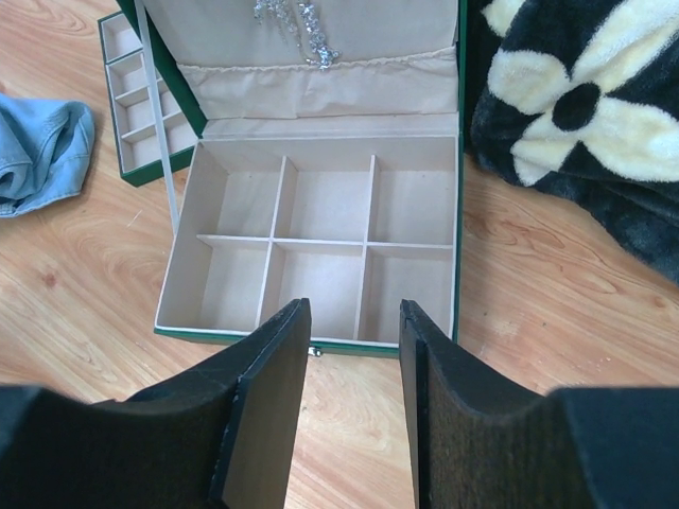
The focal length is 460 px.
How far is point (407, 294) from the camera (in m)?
0.379
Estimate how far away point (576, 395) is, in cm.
3.3
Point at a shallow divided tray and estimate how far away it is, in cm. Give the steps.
Position in the image: (319, 216)
Endpoints: (176, 236), (455, 243)
Size in the image = sqrt((455 - 176)**2 + (243 - 236)**2) = 279 px
Real size ~ 23.0 cm
Depth = focal length * real size / size in the image = 460 * 23.0 / 279 = 37.9 cm
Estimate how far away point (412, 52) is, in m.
0.321
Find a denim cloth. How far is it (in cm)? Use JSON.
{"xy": [7, 147], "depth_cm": 43.4}
